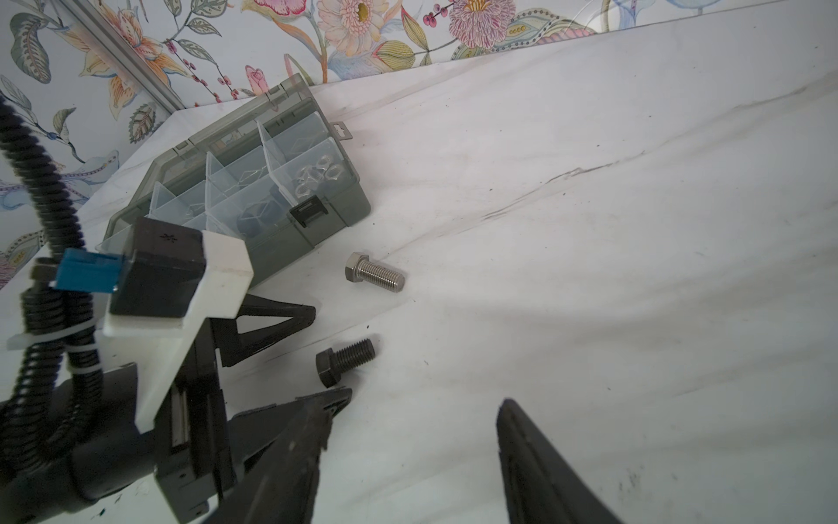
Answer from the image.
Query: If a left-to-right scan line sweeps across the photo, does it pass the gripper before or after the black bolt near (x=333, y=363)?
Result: after
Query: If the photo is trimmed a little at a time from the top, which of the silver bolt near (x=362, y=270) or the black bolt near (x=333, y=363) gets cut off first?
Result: the silver bolt
